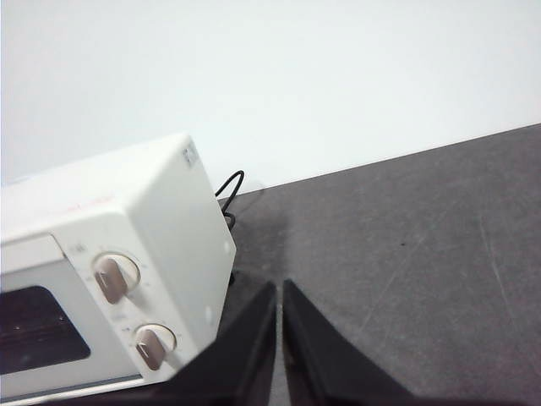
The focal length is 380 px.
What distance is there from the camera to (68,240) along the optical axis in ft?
0.963

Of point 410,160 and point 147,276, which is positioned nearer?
point 147,276

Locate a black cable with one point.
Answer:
(232, 195)

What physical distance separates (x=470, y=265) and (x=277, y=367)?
0.237 metres

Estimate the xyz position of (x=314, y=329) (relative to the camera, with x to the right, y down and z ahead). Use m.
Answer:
(0.009, 0.030, 0.088)

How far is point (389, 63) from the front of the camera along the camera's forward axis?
0.659 m

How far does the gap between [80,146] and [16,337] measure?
0.489 metres

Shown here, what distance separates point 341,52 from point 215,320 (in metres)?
0.493

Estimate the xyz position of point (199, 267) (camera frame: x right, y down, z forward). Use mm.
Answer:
(-78, 67, 385)

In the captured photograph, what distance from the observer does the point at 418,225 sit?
0.516 meters

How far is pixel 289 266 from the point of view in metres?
0.512

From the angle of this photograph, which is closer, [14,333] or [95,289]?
[95,289]

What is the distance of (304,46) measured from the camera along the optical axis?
653 mm

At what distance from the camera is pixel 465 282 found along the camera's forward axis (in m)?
0.402

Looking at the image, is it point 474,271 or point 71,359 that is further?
point 474,271

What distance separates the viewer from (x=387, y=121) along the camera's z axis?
704 mm

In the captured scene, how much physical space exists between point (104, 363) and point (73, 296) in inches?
3.16

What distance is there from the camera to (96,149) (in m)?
0.754
